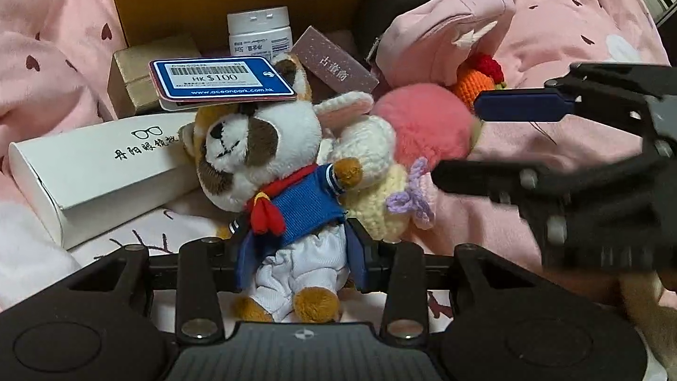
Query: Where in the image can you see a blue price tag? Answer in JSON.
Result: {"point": [222, 81]}
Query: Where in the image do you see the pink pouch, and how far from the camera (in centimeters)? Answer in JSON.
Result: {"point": [447, 32], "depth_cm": 21.9}
